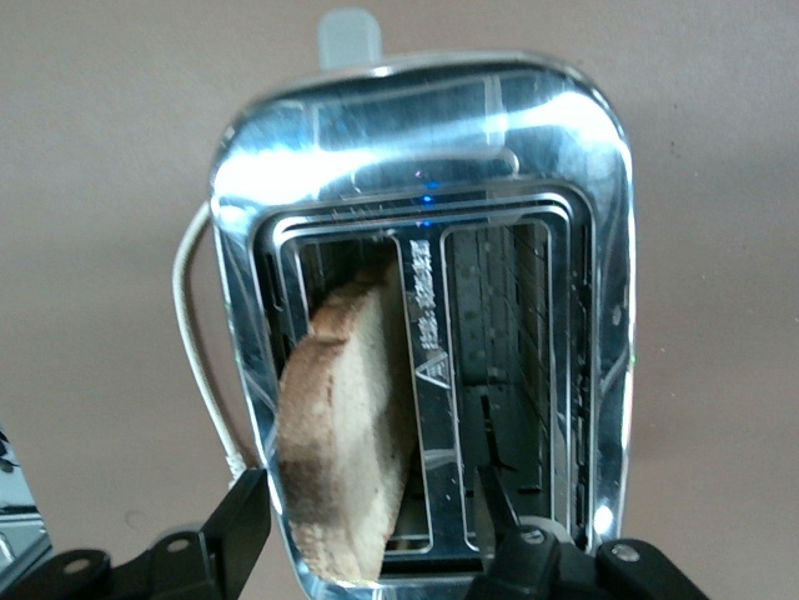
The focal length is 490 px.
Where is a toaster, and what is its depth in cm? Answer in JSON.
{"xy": [481, 168], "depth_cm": 15.5}
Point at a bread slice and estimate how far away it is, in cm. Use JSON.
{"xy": [345, 413], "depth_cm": 16.1}
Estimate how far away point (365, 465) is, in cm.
17.7
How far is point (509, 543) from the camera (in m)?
0.11
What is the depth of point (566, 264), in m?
0.17
